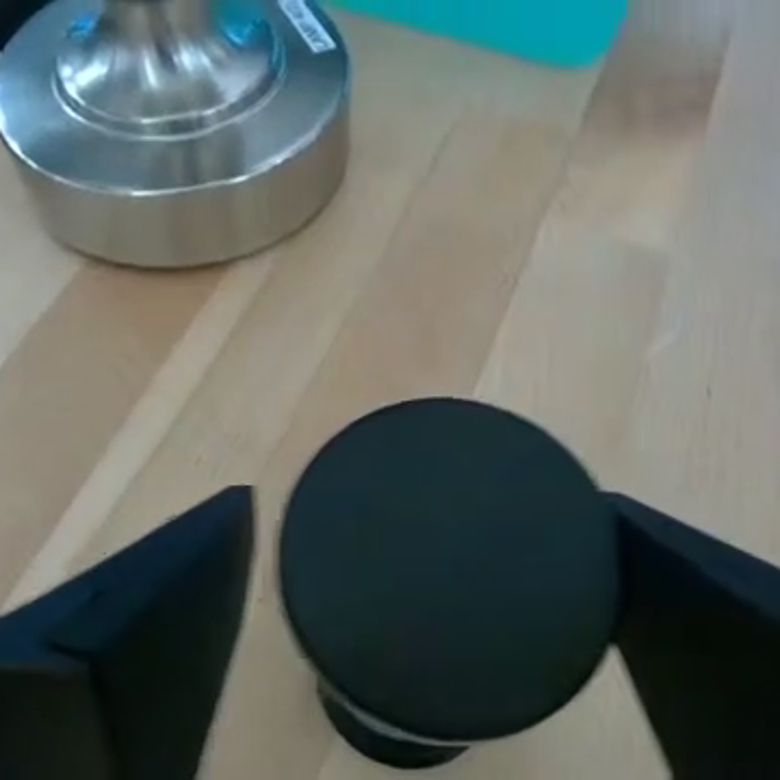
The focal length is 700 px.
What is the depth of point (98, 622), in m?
0.064
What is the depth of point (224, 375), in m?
0.224
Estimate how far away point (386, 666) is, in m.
0.086
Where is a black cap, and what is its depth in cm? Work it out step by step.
Position in the image: (447, 568)
Opposite edges: (386, 409), (518, 731)
Size in pixels = sqrt((518 - 386)^2 + (731 - 409)^2) = 348 px
Real size ≈ 4.4 cm
Depth = focal length * real size / size in pixels = 700 * 4.4 / 348 = 8.9 cm
